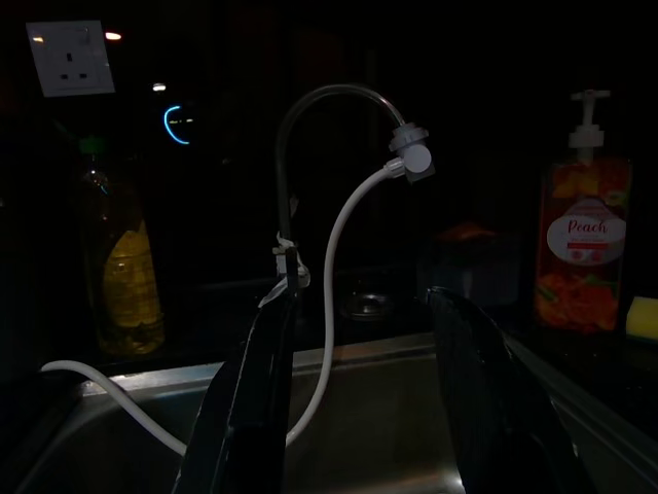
How far does the point at <57, 85> lie from the point of view of this shot? Roughly 488 millimeters
the camera and the point at <478, 246> more than 800 millimeters apart? No
How far back from the lens is the point at <289, 226>? Roughly 510 millimeters
how far away is the point at <387, 453> from the camera in this shot Roughly 513 millimeters
Which is further off, the point at <225, 406> or the point at <313, 368>? The point at <313, 368>
how far away is the point at <326, 381> from the camera in this shot Roughly 482 millimeters
